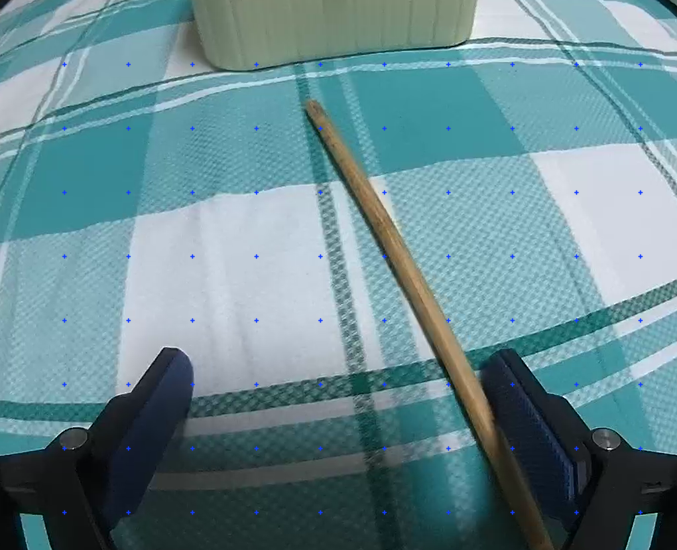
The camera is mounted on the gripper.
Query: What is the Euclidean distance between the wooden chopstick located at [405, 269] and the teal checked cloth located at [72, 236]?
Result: 13.3 centimeters
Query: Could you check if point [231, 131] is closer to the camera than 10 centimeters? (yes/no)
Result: no
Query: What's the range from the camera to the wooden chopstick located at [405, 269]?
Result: 13.1 centimeters
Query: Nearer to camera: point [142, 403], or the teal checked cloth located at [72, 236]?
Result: point [142, 403]
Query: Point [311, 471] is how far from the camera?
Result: 10.2 centimeters
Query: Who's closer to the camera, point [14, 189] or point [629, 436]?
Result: point [629, 436]
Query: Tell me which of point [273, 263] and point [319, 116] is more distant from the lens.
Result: point [319, 116]
